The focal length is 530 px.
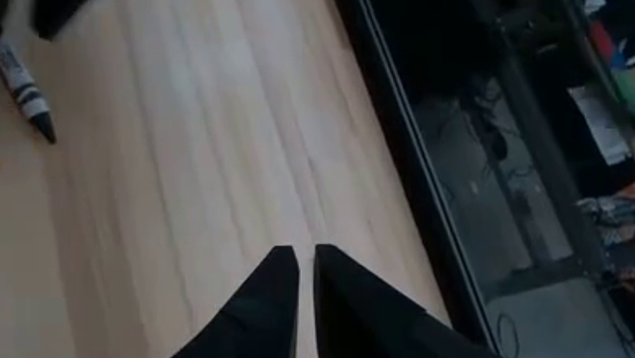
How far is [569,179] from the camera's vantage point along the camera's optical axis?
7.758 ft

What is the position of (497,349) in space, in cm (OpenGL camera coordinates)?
(11.9, -11.4, -37.2)

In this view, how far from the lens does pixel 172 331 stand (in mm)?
192

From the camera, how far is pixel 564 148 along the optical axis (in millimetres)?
2378

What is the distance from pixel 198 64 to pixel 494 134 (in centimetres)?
261.8

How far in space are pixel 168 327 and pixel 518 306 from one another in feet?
8.828

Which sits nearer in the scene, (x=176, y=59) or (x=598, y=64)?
(x=176, y=59)

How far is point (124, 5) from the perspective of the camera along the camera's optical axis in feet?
0.782

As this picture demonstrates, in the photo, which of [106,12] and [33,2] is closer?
[33,2]

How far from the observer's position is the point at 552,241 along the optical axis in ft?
8.657

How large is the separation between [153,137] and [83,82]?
0.037m

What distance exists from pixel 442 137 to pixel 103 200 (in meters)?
2.614

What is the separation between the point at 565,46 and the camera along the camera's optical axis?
2.368 metres

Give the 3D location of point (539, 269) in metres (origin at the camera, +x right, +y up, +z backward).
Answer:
(1.012, -0.415, -2.576)

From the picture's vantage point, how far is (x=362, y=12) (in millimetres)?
428

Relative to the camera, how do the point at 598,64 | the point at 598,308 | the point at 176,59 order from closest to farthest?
1. the point at 176,59
2. the point at 598,64
3. the point at 598,308

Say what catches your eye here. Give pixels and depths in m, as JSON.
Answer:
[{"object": "grey crayon", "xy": [26, 87], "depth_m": 0.171}]

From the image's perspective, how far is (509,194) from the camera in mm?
2726
